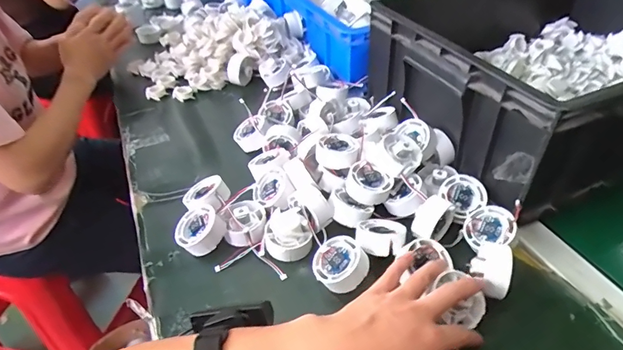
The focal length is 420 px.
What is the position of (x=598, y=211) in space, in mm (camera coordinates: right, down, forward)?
(400, 51, 587)

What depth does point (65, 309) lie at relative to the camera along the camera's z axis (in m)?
0.984

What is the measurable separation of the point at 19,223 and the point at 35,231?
0.031 metres

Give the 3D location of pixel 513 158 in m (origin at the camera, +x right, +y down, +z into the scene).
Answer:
(0.222, -0.019, 0.463)

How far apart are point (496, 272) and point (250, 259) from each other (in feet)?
0.848

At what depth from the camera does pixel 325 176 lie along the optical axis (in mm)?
534

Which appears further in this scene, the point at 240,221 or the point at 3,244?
the point at 3,244

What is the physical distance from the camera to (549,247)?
1.564 ft

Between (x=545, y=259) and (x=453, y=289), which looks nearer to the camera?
(x=453, y=289)

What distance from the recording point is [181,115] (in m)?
0.745

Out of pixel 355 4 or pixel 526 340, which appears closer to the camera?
pixel 526 340

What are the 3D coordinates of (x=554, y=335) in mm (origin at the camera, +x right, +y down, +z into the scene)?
(228, 150, 395)

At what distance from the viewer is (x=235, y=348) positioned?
0.323 meters

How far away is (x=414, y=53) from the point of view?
1.818 ft

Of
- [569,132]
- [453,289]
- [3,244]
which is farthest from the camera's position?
[3,244]

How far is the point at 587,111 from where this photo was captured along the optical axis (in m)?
0.402

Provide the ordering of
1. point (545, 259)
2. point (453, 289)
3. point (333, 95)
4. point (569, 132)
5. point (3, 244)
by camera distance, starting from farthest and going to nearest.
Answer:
point (3, 244) > point (333, 95) > point (545, 259) > point (569, 132) > point (453, 289)

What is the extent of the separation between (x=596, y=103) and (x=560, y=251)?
17.0 centimetres

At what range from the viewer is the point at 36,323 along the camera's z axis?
989mm

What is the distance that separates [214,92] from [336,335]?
0.598 m

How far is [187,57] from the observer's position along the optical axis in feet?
2.696

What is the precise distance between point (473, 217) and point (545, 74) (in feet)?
1.044

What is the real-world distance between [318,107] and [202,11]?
0.557 metres
